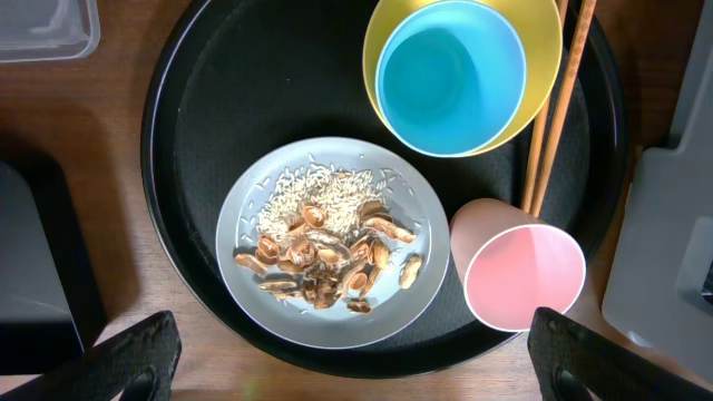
Input: Should the arm shift up or down, in the image from its camera, to be aimed at the yellow-green bowl @ (538, 40)?
a: down
b: up
Output: b: up
Input: Could you work out how far sideways the hand needs to shift to line up with the pink cup @ (518, 257)?
a: left by 11.7 cm
b: right by 11.7 cm
Output: b: right by 11.7 cm
Input: find the forward offset of the yellow-green bowl @ (538, 40) from the fingertips along the tool axis
a: 8.2 cm
b: 3.9 cm
c: 17.1 cm
d: 35.7 cm
Output: c: 17.1 cm
Input: Is the gap between the fingertips and the black tray @ (256, 88) smaller than 42 cm?
a: No
b: Yes
Output: b: Yes
Input: What's the approach-axis offset to the pink cup @ (518, 257) from the fingertips?
a: 4.7 cm
b: 25.8 cm
c: 14.6 cm
d: 8.3 cm
Output: c: 14.6 cm
Input: sideways move needed to align with the yellow-green bowl @ (538, 40)?
a: right by 11.2 cm
b: left by 11.2 cm
Output: a: right by 11.2 cm
